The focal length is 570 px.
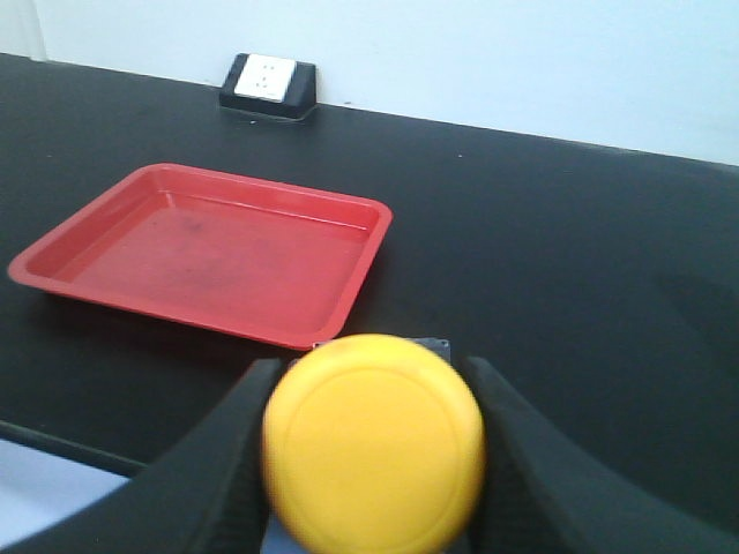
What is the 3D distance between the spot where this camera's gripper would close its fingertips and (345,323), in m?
0.431

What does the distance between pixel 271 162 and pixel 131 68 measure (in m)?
0.474

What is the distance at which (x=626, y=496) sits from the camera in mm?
70

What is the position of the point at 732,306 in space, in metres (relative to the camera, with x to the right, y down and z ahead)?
(0.384, 0.050, 0.609)

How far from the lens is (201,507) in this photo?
67 mm

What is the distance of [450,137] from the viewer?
3.056 ft

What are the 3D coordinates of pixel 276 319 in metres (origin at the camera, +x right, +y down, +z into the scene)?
(-0.088, 0.058, 0.547)

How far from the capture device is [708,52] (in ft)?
2.714

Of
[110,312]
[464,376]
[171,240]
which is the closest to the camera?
[464,376]

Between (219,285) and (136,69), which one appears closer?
(219,285)

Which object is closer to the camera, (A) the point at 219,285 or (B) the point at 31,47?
(A) the point at 219,285

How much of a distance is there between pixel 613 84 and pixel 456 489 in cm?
93.8

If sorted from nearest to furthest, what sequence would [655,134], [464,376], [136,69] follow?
[464,376]
[655,134]
[136,69]

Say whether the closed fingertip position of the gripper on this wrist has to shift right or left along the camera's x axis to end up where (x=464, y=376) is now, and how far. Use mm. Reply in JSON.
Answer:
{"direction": "right", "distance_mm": 18}

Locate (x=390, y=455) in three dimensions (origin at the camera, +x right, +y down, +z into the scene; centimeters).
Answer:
(0.3, 3.1, 9.0)

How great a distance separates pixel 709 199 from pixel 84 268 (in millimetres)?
803

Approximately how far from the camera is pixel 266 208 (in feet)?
2.324

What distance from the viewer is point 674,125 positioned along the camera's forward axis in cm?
89.4

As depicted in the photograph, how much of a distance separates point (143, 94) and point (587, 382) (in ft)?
2.876

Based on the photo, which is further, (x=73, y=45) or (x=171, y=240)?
(x=73, y=45)

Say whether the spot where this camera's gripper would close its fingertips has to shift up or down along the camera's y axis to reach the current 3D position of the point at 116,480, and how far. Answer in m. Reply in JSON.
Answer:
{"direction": "down", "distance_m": 0.133}

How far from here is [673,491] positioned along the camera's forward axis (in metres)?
0.424

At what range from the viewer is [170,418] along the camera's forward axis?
17.80 inches

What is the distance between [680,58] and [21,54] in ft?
3.920

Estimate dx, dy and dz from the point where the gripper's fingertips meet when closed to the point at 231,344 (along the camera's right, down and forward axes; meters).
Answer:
(-0.125, 0.048, 0.400)

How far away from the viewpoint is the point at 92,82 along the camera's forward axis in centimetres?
104.7

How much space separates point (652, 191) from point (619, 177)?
52 millimetres
